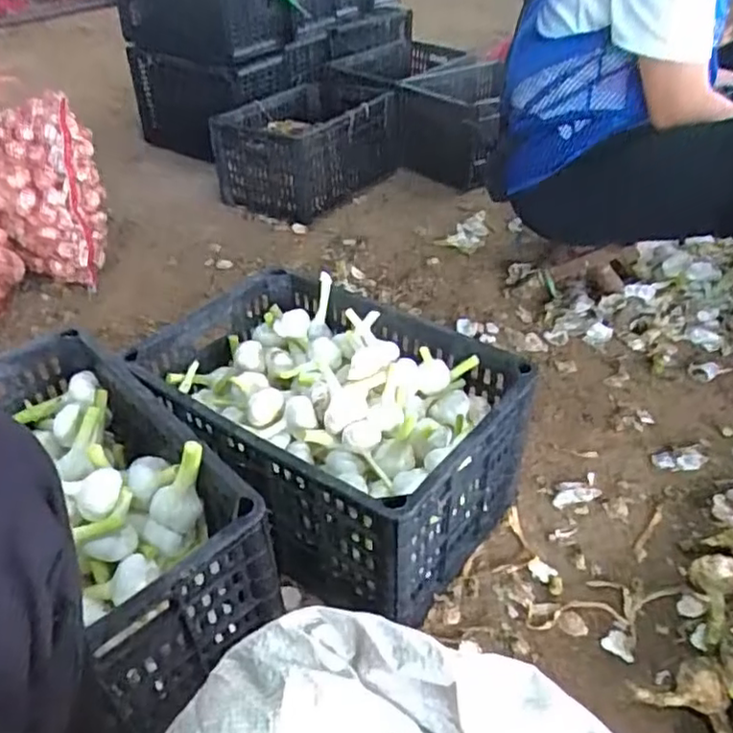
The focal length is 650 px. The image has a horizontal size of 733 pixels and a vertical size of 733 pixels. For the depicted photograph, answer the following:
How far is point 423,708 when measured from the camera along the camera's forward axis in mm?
388

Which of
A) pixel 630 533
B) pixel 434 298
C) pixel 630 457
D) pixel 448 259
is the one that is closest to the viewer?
pixel 630 533

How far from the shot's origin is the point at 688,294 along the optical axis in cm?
133.4

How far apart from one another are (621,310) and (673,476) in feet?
1.489

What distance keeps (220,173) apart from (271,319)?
3.760 ft

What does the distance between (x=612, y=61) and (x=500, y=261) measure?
0.523 metres

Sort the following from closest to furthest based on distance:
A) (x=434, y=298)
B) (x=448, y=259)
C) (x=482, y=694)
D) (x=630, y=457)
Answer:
(x=482, y=694), (x=630, y=457), (x=434, y=298), (x=448, y=259)

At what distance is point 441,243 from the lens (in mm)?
1646

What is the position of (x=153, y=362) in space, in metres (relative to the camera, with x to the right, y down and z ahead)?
(-0.266, -0.005, 0.815)

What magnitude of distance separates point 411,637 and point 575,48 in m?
1.194

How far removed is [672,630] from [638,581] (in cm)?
7.0

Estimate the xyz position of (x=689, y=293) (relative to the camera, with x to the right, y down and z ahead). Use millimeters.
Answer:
(661, -150, 1333)

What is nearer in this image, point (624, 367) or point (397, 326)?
point (397, 326)

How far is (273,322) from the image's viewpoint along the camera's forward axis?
929 millimetres

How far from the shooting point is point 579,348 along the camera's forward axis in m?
1.257

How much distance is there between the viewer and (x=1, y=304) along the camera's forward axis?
1277 millimetres

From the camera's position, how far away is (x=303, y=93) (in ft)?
8.443

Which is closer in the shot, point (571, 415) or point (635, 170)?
point (571, 415)

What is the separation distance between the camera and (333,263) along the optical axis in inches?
59.09

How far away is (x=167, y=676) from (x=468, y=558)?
1.277 ft

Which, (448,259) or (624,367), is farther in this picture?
(448,259)

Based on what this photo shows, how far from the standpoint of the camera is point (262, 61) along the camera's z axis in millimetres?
2278

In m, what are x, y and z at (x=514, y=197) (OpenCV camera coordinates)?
(0.292, -0.334, 1.285)
